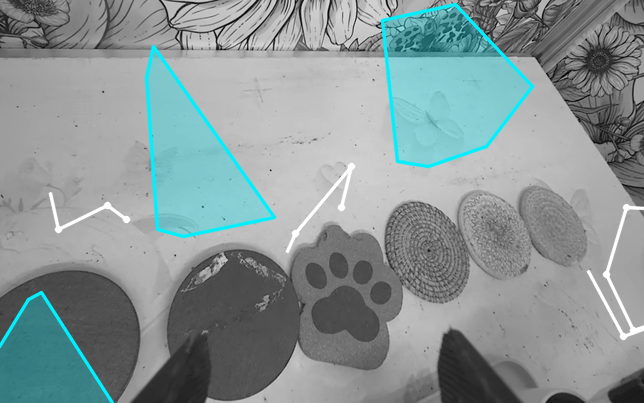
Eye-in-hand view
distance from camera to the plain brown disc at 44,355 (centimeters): 27.0
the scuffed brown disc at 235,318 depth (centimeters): 31.3
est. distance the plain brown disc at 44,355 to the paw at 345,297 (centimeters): 23.7
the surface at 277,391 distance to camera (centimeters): 31.4
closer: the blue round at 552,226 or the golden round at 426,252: golden round
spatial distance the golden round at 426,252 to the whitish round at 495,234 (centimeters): 10.8
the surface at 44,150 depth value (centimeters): 32.4
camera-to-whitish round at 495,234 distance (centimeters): 44.8
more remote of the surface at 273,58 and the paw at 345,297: surface at 273,58
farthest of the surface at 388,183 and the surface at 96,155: surface at 388,183
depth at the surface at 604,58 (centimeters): 62.6
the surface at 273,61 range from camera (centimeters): 45.3
